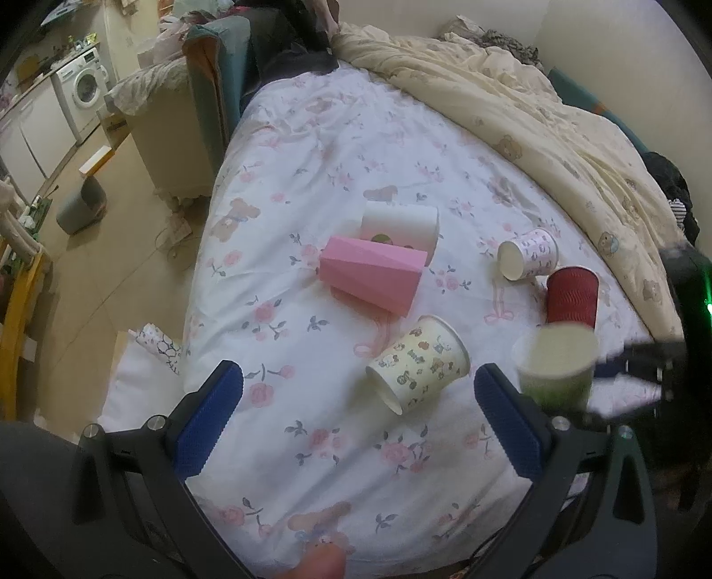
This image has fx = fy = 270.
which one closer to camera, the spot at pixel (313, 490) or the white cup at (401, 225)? spot at pixel (313, 490)
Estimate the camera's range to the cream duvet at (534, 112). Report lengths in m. 0.583
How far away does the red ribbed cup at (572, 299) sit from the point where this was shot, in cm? 27.3
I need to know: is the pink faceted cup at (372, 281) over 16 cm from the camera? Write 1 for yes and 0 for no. 1
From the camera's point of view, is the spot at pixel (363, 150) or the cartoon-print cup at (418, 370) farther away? spot at pixel (363, 150)
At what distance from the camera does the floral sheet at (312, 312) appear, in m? 0.267
